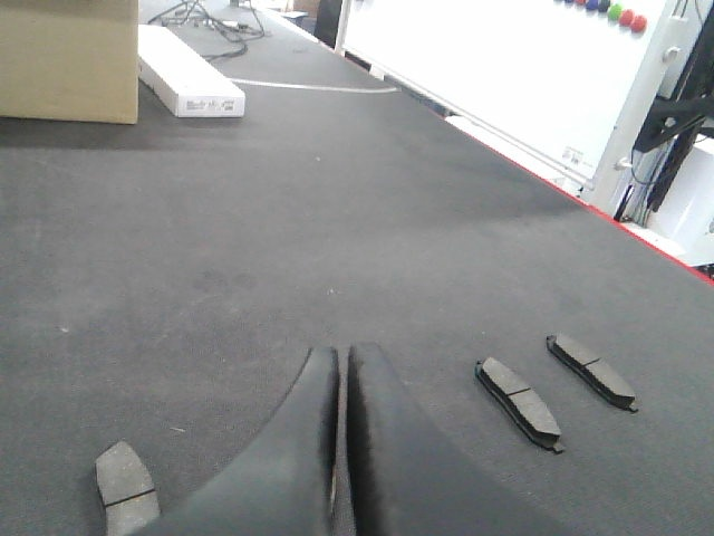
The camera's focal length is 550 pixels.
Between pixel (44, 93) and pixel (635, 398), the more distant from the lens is pixel (44, 93).
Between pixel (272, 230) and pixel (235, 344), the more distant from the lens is pixel (272, 230).
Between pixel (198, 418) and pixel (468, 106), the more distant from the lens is pixel (468, 106).
